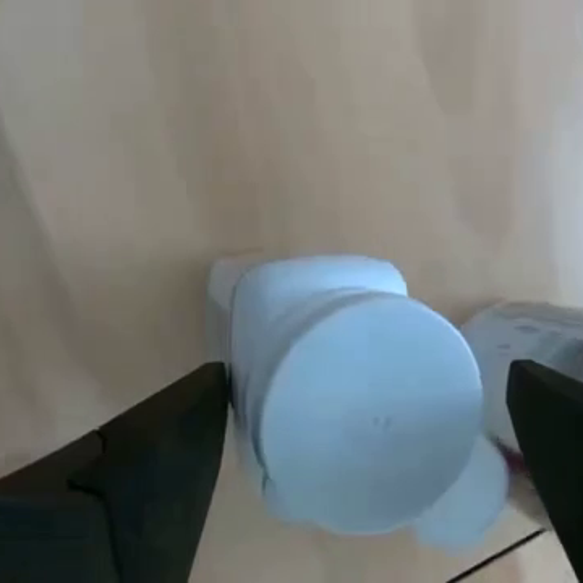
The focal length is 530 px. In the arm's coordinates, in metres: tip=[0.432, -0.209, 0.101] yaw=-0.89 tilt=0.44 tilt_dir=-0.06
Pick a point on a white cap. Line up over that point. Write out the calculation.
White cap: at (355, 412)
Where the gripper would land: (377, 381)
Error right in the image ~ -0.013 m
Error up in the image ~ -0.001 m
Image right, in the arm's axes = (cos(yaw), sin(yaw)) = (cos(-0.89), sin(-0.89)) = (0.629, -0.777)
Image up, in the arm's axes = (-sin(yaw), cos(yaw)) = (0.777, 0.629)
Move = error right * image right + error up * image up = -0.013 * (0.629, -0.777) + (-0.001) * (0.777, 0.629) = (-0.009, 0.009) m
Goal = tip + move = (0.432, -0.209) + (-0.009, 0.009) = (0.423, -0.200) m
Length of the move = sqrt((-0.009)**2 + 0.009**2) = 0.013 m
Lined up already (within 0.02 m)? 0.013 < 0.02, so yes
